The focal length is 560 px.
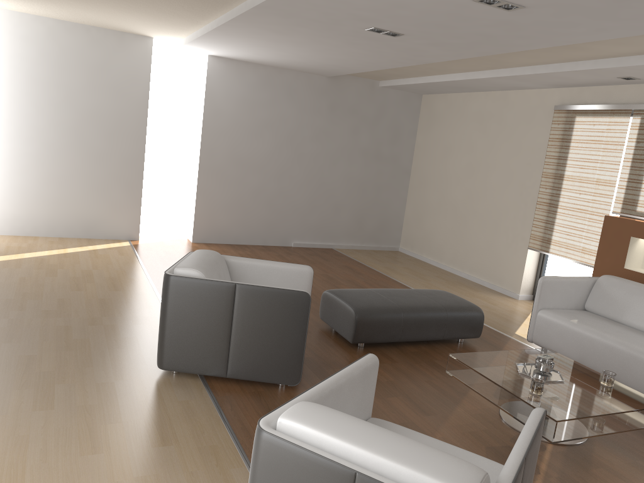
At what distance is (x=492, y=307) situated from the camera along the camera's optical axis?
6220mm

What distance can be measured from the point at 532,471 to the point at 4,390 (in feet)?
8.92

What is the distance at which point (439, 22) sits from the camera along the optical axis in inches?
159

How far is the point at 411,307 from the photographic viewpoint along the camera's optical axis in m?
4.54

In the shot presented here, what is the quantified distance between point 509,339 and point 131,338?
3.31 meters

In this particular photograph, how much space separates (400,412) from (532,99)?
476 cm

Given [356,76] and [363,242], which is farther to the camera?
[363,242]

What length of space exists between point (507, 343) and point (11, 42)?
6252 millimetres

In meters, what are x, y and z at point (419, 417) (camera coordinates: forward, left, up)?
(3.36, -0.59, -1.06)

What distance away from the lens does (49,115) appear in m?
6.67

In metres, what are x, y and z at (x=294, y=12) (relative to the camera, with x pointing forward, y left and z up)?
(4.31, 0.21, 1.77)

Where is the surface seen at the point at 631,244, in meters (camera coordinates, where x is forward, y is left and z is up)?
(5.40, -2.99, -0.03)

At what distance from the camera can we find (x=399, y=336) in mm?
4467

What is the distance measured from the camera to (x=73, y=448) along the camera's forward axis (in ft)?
8.58

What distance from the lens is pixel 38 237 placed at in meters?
6.84

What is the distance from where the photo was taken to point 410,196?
8.94 m

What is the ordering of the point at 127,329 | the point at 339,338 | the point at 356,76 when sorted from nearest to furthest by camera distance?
the point at 127,329 < the point at 339,338 < the point at 356,76

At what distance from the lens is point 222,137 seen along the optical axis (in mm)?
7579

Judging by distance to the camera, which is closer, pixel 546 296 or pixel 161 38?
pixel 546 296

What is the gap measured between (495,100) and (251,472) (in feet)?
21.6

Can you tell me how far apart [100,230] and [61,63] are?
2064mm

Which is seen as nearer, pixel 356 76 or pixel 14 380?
pixel 14 380

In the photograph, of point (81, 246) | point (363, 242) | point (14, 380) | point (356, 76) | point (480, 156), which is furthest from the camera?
point (363, 242)
